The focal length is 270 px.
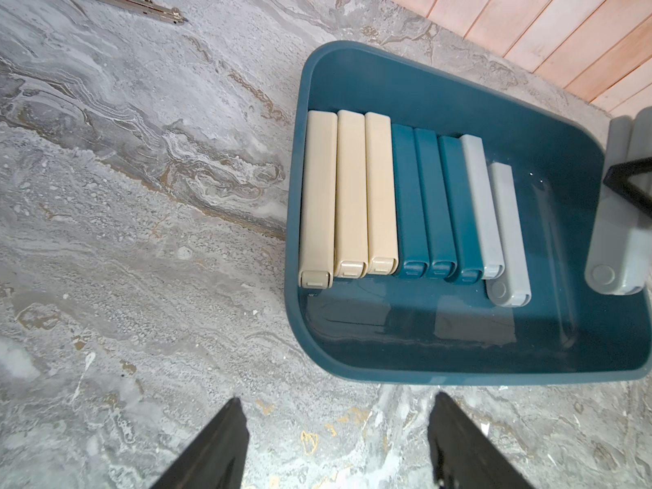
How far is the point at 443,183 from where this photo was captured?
0.855 ft

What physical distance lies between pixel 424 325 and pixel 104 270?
259 millimetres

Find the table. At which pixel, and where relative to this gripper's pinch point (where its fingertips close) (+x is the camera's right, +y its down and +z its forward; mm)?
(124, 212), offset (-156, -74, 122)

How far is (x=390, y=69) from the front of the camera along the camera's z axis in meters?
0.231

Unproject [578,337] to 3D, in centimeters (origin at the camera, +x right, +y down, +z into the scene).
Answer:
(27.3, 9.4, 27.9)

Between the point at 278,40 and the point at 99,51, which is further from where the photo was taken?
the point at 278,40

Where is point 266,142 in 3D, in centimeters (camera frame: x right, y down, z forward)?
(-5.5, -8.9, 26.3)

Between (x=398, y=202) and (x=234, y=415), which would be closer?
(x=234, y=415)

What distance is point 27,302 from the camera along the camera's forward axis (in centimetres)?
18.8

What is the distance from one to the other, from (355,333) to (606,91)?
614mm

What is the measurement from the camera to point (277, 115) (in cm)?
27.4

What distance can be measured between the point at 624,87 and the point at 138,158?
2.400 ft

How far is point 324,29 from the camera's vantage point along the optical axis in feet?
1.050

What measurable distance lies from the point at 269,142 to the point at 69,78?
0.159 meters

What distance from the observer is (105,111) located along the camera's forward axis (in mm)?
233

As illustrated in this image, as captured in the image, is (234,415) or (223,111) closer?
(234,415)

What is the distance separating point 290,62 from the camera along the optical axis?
0.968 ft

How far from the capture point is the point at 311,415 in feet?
0.692
